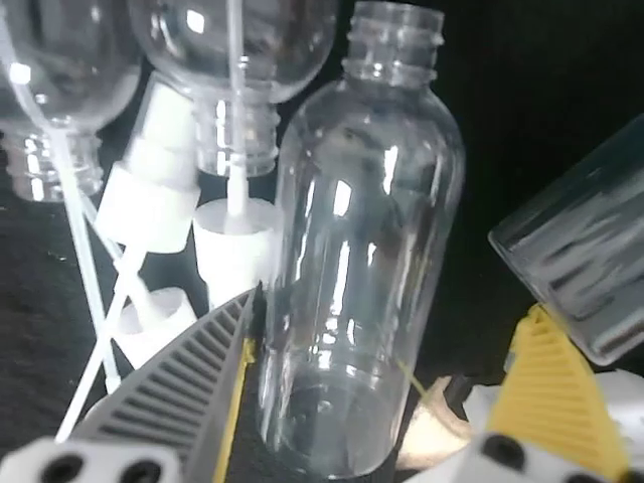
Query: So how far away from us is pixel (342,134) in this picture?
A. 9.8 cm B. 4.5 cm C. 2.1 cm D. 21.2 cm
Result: A. 9.8 cm
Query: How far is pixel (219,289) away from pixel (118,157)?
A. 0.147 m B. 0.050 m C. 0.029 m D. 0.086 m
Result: B. 0.050 m
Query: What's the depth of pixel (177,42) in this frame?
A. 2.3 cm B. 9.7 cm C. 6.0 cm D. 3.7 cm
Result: B. 9.7 cm
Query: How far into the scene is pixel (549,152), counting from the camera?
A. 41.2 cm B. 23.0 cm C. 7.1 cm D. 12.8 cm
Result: D. 12.8 cm
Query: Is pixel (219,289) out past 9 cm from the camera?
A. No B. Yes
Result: B. Yes
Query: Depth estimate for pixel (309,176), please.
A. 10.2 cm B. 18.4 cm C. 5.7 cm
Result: A. 10.2 cm
